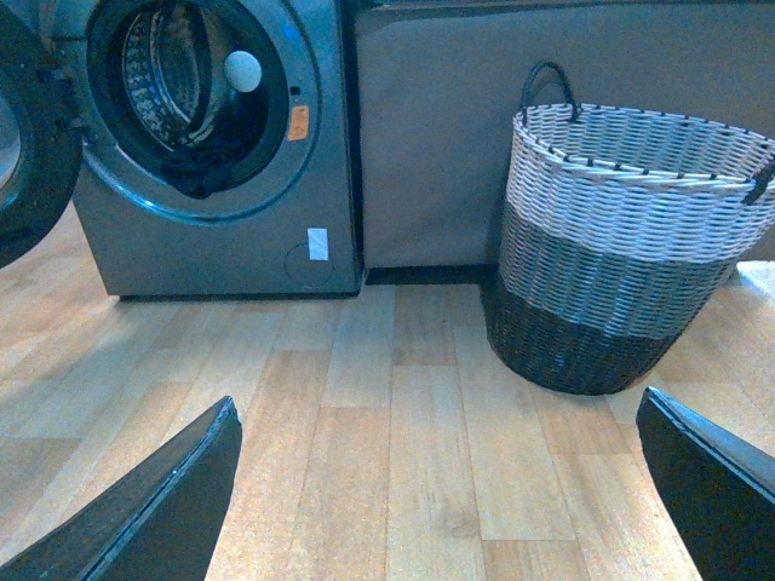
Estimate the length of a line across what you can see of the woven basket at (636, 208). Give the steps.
Real span ~ 56.2 cm
Edge pixels: (566, 391), (664, 112)
Span in pixels = sqrt((664 - 566)**2 + (391 - 112)**2) = 296 px
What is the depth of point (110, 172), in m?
0.987
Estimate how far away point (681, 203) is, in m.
0.664
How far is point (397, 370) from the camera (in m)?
0.936
